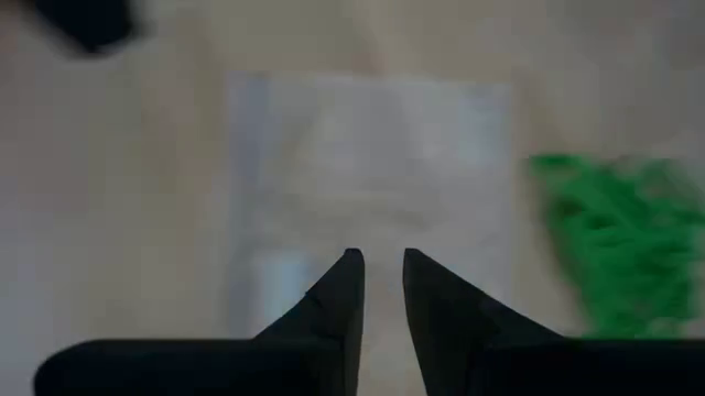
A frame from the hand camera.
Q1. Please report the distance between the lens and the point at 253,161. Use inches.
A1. 8 inches

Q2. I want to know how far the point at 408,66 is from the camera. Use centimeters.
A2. 21 centimeters

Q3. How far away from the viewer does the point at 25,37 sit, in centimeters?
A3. 20 centimeters

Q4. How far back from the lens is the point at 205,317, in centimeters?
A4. 19 centimeters

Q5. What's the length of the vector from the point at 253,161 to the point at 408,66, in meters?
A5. 0.11 meters

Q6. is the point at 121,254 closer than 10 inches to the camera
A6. yes

